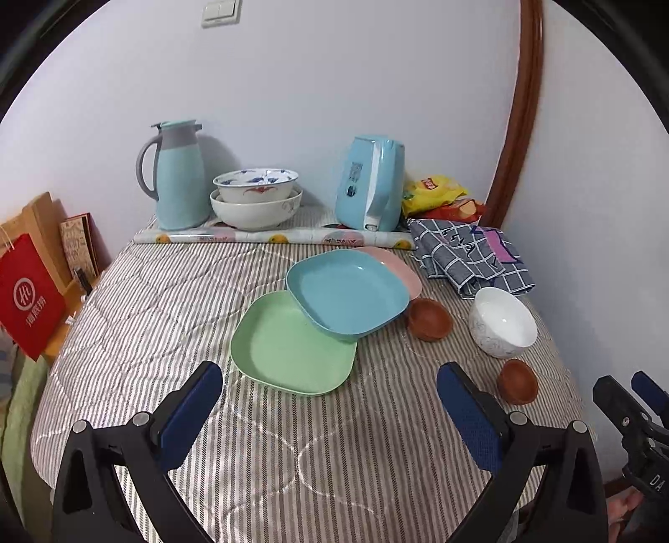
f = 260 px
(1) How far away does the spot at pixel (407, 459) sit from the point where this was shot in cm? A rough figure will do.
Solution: Approx. 22 centimetres
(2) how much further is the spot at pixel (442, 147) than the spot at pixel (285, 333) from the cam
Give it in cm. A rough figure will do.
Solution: Approx. 24 centimetres
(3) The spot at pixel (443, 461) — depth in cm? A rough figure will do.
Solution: Approx. 22 centimetres
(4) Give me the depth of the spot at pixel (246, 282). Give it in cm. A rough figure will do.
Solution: Approx. 40 centimetres
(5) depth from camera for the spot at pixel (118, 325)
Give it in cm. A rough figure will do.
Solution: Approx. 29 centimetres
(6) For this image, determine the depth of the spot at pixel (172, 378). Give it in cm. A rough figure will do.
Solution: Approx. 26 centimetres
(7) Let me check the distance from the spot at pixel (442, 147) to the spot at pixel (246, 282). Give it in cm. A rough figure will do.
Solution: Approx. 60 centimetres
